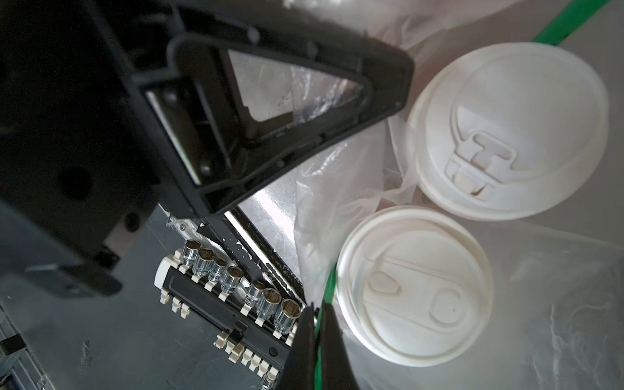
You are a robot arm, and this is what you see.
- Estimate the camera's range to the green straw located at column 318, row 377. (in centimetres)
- ~6.3cm.
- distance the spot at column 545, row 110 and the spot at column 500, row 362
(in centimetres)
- ~31.6cm.
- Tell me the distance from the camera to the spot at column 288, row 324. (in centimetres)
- ~30.1cm.
